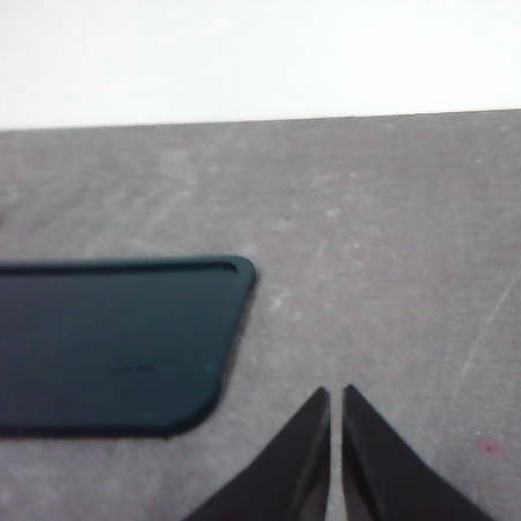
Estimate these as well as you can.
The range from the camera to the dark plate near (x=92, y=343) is 0.33 meters.
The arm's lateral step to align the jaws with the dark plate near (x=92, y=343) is 0.15 meters left.
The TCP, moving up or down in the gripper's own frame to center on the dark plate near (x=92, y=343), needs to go 0.08 meters down.
